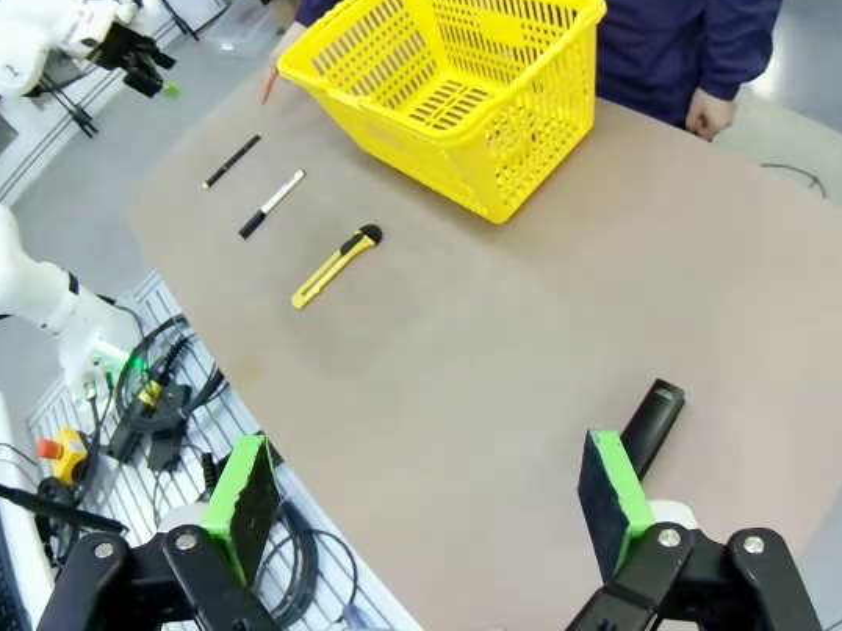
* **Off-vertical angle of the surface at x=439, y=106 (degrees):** 88
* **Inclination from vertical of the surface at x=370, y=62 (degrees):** 7
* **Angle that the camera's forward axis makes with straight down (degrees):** 36
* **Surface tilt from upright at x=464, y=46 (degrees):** 8
